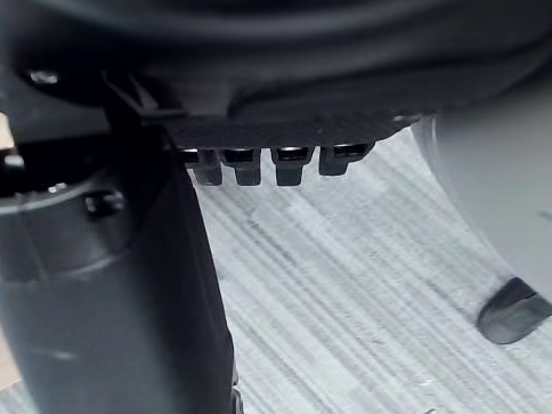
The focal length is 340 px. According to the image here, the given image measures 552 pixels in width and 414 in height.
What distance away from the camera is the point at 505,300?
52.8 cm

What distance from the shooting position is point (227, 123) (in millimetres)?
64

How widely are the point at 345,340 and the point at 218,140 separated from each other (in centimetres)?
59.4

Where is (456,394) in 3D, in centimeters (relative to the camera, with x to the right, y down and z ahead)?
(29.0, 30.1, 55.5)

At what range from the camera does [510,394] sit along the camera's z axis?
0.534 metres

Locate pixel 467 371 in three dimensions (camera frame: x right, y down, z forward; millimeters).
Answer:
(302, 260, 550)

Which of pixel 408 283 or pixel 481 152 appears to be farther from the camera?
pixel 408 283

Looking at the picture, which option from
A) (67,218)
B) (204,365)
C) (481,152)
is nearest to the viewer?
(67,218)

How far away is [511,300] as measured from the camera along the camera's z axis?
525mm

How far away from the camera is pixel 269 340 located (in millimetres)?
637

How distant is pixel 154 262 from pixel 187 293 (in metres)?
0.011

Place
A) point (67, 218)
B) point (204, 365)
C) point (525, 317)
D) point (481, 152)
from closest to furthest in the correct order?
point (67, 218)
point (204, 365)
point (481, 152)
point (525, 317)

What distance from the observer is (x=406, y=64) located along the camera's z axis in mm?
52

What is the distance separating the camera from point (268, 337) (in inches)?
25.10

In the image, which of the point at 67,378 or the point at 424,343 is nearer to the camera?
the point at 67,378

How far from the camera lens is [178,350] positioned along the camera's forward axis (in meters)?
0.056

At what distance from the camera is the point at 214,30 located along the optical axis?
0.141 ft

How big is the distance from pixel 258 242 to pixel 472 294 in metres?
0.351

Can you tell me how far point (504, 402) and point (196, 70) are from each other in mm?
689

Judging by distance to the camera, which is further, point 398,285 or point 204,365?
point 398,285

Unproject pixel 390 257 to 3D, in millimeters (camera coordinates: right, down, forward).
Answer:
(186, 83, 571)

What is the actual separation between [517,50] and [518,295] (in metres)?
0.588

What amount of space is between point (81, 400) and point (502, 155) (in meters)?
0.099
